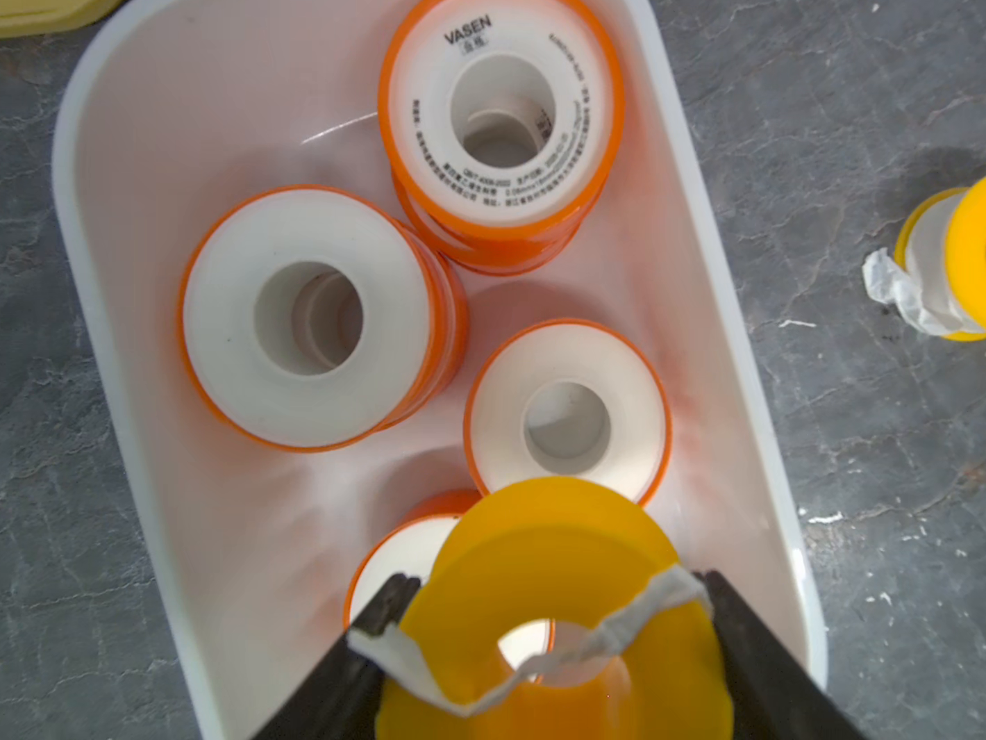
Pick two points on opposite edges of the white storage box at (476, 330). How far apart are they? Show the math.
Real size ≈ 16.3 cm
Edge pixels: (116, 430), (725, 262)
Apparent size = √((725 - 116)² + (430 - 262)²) = 632 px
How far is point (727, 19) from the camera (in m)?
0.19
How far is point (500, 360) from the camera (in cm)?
15.9
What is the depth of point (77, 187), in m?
0.12
